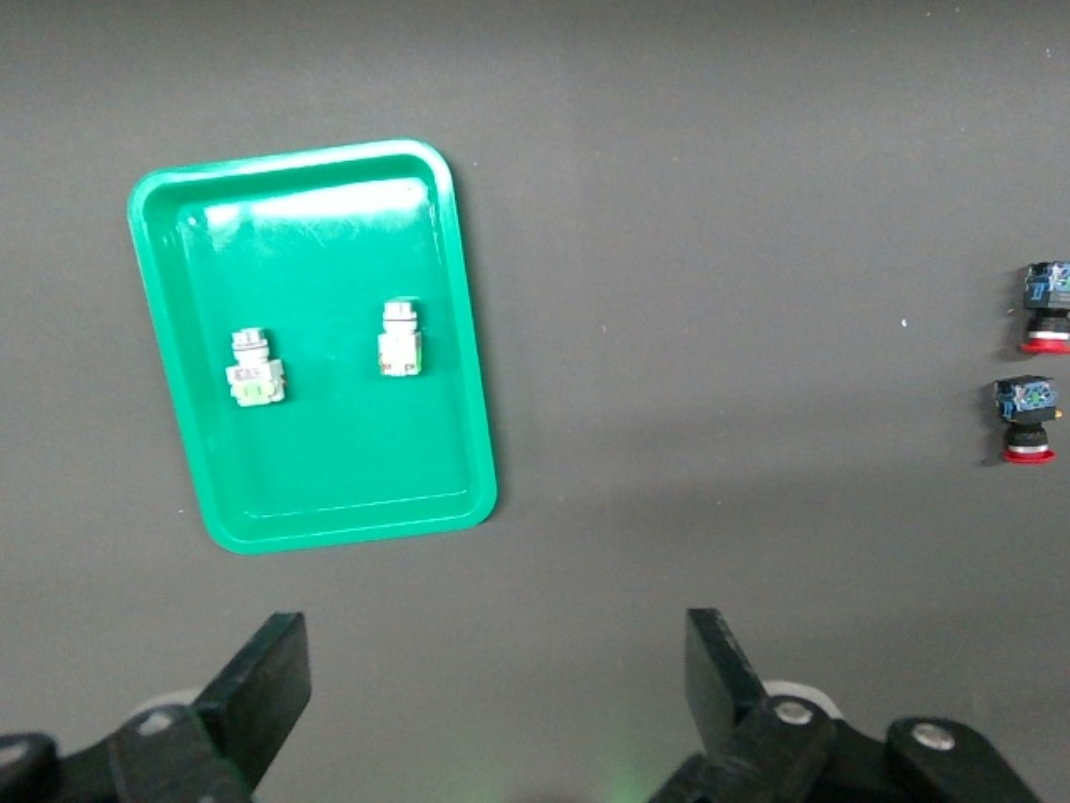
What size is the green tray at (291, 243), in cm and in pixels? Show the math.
True span: about 33.1 cm
Edges: (284, 154), (339, 542)
Span in pixels = sqrt((339 - 284)^2 + (542 - 154)^2) = 392 px
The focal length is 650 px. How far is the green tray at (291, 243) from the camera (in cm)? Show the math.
Distance = focal length * true span / span in pixels = 650 * 33.1 / 392 = 54.9 cm
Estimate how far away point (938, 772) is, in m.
0.089
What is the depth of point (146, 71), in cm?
51.9
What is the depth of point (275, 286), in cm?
55.9
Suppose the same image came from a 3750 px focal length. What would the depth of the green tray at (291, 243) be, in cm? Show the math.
Distance = focal length * true span / span in pixels = 3750 * 33.1 / 392 = 316.6 cm
